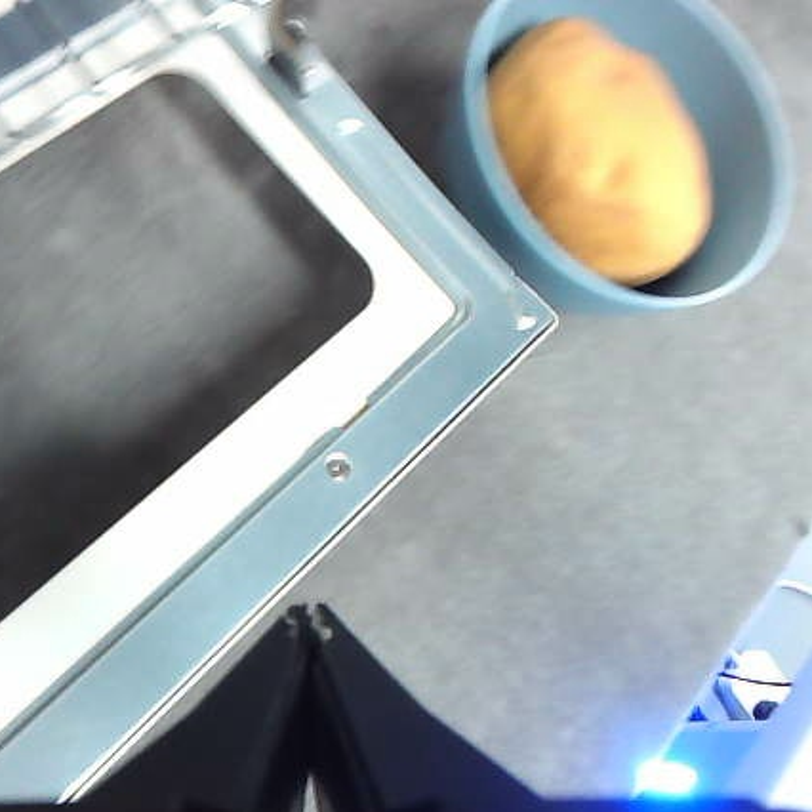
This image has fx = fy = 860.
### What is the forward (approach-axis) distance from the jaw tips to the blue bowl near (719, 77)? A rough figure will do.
23 centimeters

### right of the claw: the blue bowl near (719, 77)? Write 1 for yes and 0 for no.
1

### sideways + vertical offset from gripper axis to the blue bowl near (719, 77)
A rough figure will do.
right: 14 centimeters; up: 9 centimeters

